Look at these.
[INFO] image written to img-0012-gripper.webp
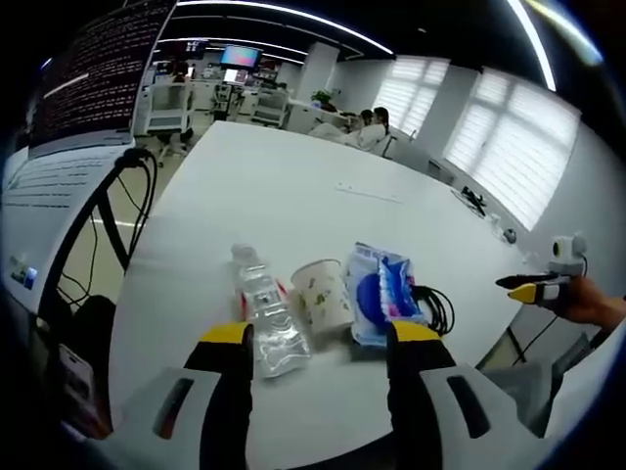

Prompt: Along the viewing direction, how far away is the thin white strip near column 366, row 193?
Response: Roughly 2.1 ft

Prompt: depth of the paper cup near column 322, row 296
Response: Roughly 0.8 ft

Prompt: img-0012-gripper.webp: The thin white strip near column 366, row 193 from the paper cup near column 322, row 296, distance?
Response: Roughly 1.6 ft

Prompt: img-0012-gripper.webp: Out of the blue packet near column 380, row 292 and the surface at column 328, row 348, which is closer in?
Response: The surface at column 328, row 348

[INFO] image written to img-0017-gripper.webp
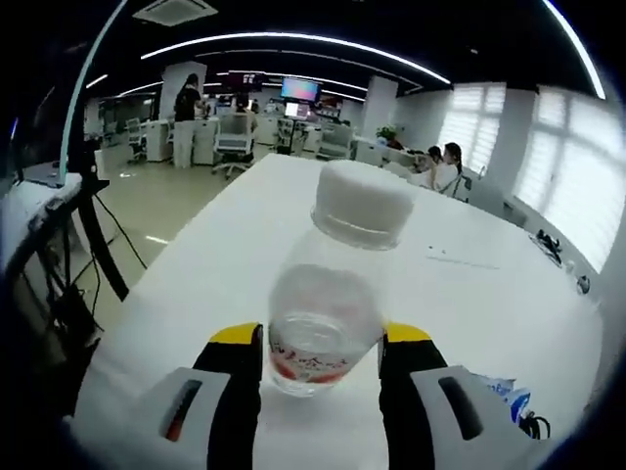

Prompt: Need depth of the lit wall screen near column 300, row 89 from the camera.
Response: Roughly 8.4 ft

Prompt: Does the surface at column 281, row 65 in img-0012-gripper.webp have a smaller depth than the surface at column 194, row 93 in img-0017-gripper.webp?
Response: No

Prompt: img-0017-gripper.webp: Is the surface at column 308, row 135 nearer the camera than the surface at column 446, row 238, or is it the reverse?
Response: The surface at column 446, row 238

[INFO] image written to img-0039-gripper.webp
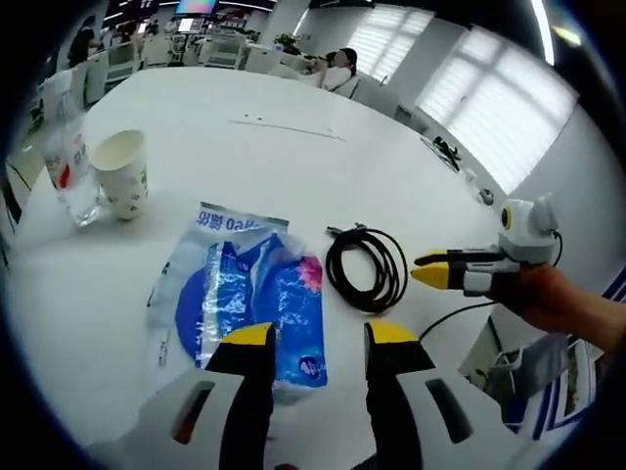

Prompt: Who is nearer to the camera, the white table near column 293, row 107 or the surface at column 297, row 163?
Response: The surface at column 297, row 163

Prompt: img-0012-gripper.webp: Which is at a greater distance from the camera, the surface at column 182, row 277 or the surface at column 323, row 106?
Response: The surface at column 323, row 106

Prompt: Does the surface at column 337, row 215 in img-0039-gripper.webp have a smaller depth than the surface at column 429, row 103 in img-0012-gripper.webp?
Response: Yes

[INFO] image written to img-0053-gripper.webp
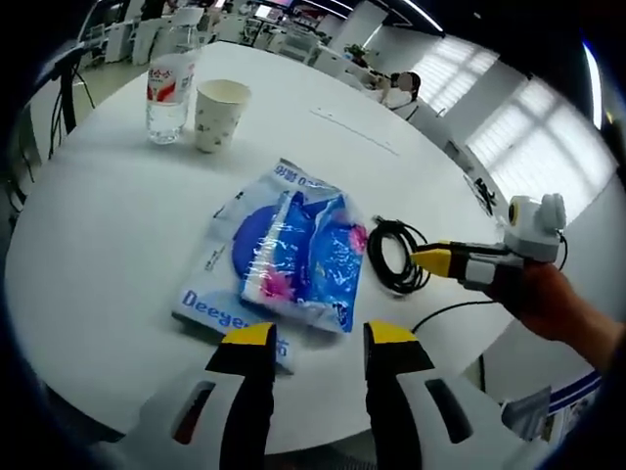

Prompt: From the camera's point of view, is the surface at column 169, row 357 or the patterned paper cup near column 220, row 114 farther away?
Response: The patterned paper cup near column 220, row 114

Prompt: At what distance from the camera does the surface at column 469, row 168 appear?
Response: Roughly 6.8 ft

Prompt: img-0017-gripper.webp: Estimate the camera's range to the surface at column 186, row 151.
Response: Roughly 8.1 ft

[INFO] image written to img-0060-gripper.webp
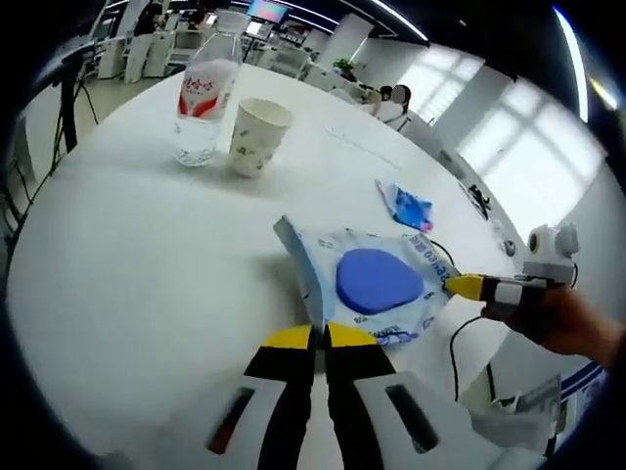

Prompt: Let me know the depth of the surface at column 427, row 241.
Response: Roughly 0.8 ft

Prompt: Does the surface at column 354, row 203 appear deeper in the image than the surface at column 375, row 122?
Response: No

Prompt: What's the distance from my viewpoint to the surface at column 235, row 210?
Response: Roughly 0.7 ft

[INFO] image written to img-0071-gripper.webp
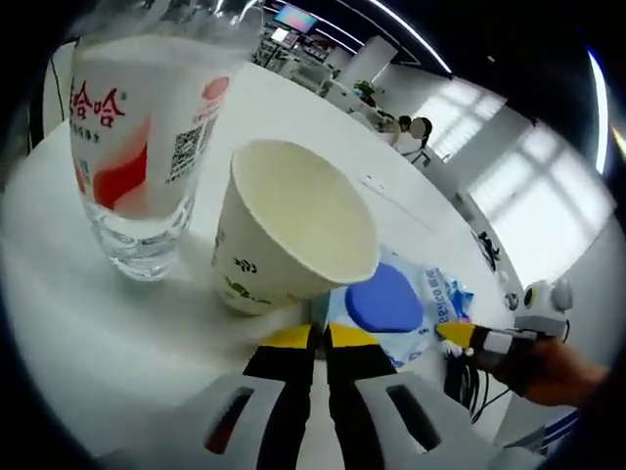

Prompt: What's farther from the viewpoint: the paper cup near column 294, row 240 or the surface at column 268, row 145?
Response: The paper cup near column 294, row 240

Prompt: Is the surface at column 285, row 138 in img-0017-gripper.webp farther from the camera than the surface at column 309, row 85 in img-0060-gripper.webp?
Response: Yes

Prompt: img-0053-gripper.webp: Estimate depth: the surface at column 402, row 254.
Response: Roughly 1.0 ft

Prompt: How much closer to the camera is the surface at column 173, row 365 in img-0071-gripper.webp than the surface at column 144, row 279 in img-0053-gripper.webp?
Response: 0.2 ft

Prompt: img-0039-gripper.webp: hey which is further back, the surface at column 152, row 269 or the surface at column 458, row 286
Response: The surface at column 458, row 286

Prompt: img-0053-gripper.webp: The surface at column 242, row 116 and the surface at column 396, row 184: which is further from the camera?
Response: The surface at column 396, row 184

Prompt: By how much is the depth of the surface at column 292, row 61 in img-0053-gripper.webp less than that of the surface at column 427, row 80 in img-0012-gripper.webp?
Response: 6.4 ft

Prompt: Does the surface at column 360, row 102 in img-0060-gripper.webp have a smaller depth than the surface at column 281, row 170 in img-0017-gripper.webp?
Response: No

